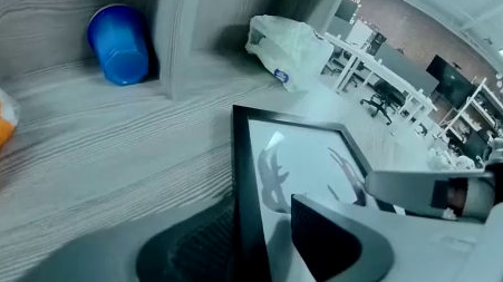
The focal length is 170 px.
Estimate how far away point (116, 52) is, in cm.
12.2
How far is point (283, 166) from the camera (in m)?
0.138
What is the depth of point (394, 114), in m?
3.058
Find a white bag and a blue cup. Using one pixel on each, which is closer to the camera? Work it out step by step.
White bag: at (291, 50), depth: about 24.3 cm
Blue cup: at (115, 30), depth: about 12.7 cm
Compare the depths: 12.7 < 24.3
Answer: blue cup
